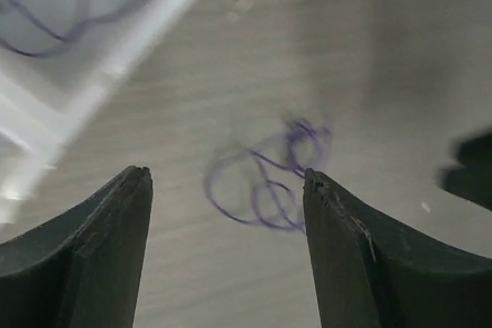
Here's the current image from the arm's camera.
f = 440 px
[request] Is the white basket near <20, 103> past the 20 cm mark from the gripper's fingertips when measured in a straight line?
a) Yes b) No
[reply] b) No
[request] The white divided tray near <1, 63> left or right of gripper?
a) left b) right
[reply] a) left
